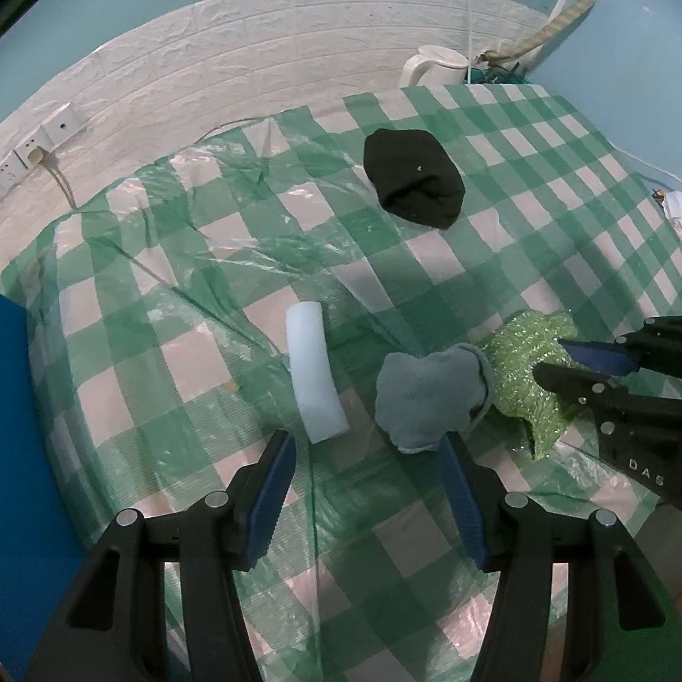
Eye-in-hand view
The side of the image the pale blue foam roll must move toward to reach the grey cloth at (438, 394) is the right.
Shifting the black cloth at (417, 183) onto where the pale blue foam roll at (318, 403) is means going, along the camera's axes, 53mm to the left, 122mm down and 12mm back.
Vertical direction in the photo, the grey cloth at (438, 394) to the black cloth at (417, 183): up.
